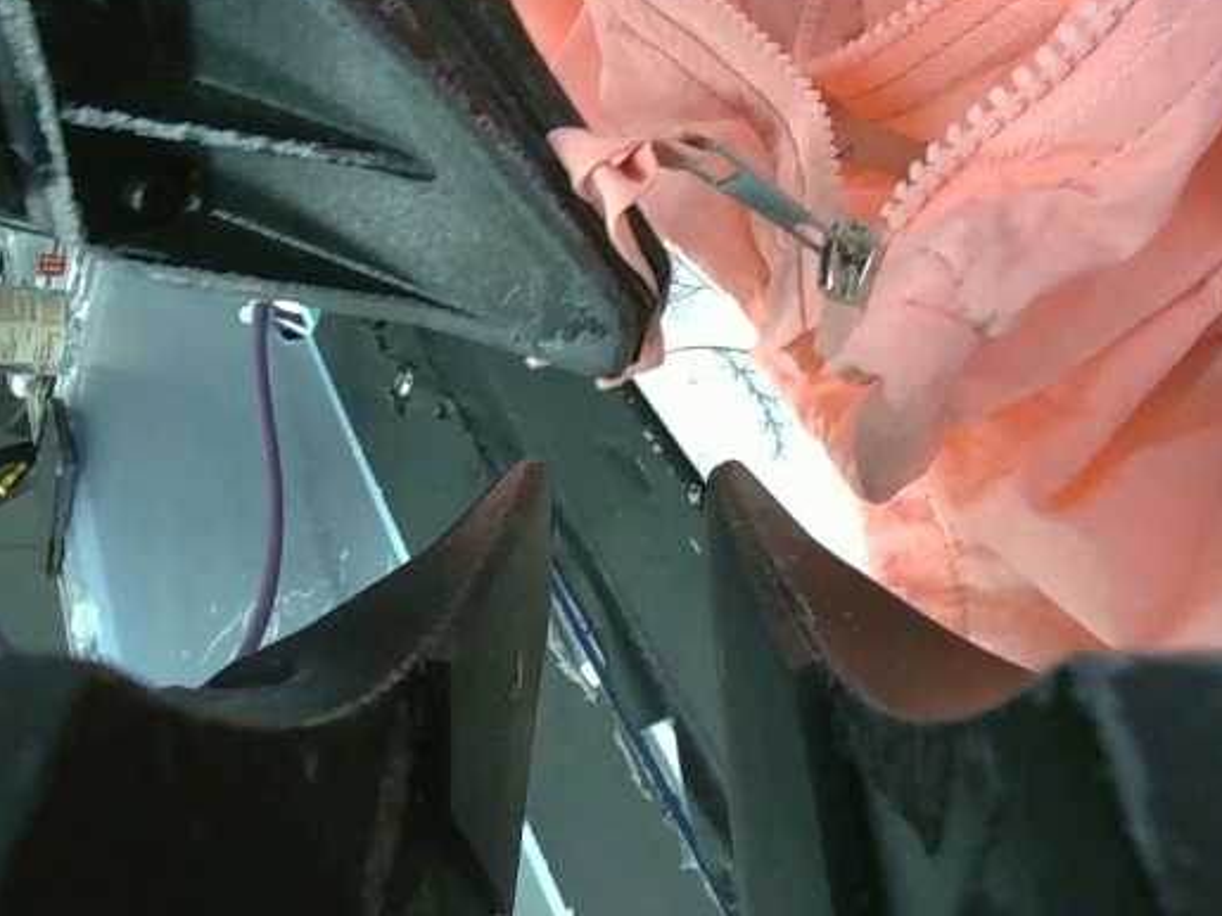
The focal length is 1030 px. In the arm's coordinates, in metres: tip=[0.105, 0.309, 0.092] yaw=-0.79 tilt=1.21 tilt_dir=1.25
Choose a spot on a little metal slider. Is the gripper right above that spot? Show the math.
Little metal slider: at (845, 259)
Going straight down, the gripper lands at: (926, 479)
Error right in the picture ≈ 0.032 m (measured in the arm's xy plane; from this camera angle, the point appears left of the landing spot)
Error up in the picture ≈ 0.029 m
Picture right, in the arm's axes = (cos(yaw), sin(yaw)) = (cos(-0.79), sin(-0.79)) = (0.704, -0.710)
Picture up, in the arm's axes = (-sin(yaw), cos(yaw)) = (0.710, 0.704)
Move = error right × picture right + error up × picture up = 0.032 × (0.704, -0.710) + 0.029 × (0.710, 0.704) = (0.043, -0.002) m
Goal = tip + move = (0.105, 0.309) + (0.043, -0.002) = (0.148, 0.307) m
Distance to move = √(0.043² + (-0.002)²) = 0.043 m
Lined up (within 0.02 m)? 0.043 ≥ 0.02, so no
